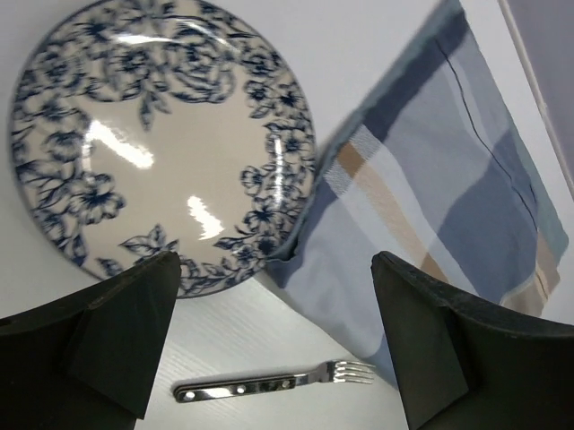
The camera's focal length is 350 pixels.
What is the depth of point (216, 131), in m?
0.280
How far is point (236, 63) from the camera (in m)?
0.279
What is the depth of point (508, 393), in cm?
6.1
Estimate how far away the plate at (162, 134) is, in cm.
25.0
